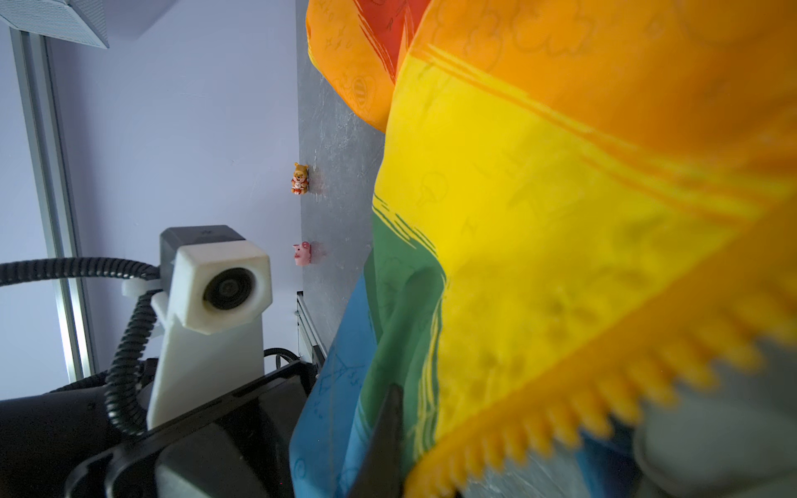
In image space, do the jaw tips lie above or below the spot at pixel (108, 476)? In the photo, the jaw tips are above the spot at pixel (108, 476).
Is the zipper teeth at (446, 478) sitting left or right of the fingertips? Pretty sure it's right.
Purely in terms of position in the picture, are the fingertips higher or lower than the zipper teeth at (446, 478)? In the picture, the fingertips appear higher than the zipper teeth at (446, 478).
